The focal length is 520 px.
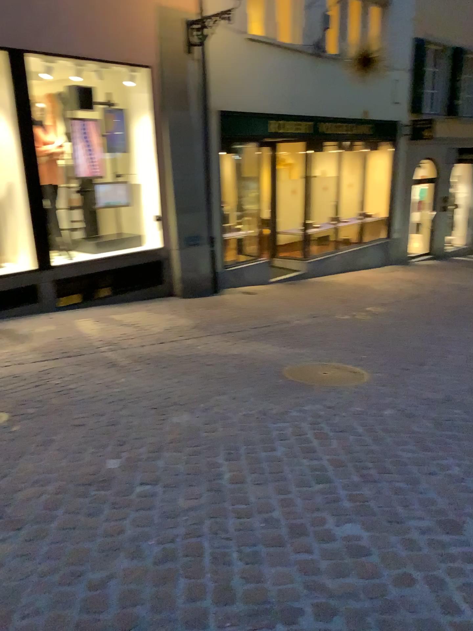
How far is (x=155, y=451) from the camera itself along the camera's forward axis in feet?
9.16

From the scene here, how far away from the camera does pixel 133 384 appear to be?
3.92 metres

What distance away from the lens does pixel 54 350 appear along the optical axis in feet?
16.2

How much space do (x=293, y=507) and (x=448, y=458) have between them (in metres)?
0.98

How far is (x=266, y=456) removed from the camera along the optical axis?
2752 mm

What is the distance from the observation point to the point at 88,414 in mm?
3305

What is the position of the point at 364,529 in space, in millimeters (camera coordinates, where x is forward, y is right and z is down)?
(2129, 527, 902)

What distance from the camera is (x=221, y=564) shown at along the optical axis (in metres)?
1.89

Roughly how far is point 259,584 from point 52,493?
1072mm

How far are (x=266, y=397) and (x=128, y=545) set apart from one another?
1791mm

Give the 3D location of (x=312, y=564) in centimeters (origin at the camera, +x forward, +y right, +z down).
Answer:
(191, 28, 94)

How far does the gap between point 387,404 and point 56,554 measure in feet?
7.69

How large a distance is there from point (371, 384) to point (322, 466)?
1.47 metres

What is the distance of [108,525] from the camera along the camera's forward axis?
2123 millimetres

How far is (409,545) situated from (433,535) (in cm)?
13

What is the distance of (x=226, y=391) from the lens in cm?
375

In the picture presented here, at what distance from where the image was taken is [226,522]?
84.8 inches

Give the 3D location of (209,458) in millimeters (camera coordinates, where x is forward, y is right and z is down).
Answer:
(2711, -135, 778)
